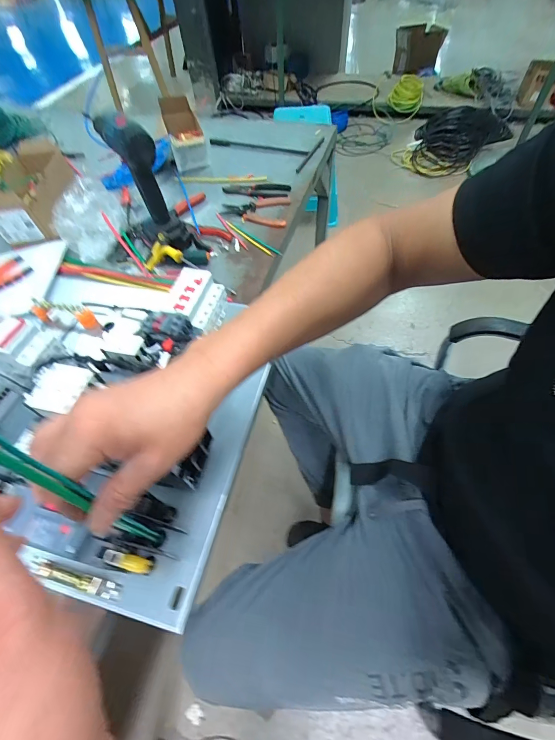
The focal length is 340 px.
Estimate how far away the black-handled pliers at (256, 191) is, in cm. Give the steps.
Edge pixels: (222, 190), (291, 190)
True size parallel to the image plane ≈ 15.7 cm
Size in the image = 291 - 222 = 69 px
Depth = focal length · true size / size in the image = 340 · 15.7 / 69 = 77.4 cm
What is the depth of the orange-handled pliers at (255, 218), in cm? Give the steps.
Edge pixels: (224, 205), (289, 205)
True size parallel to the image plane ≈ 13.9 cm
Size in the image = 289 - 224 = 65 px
Depth = focal length · true size / size in the image = 340 · 13.9 / 65 = 72.7 cm
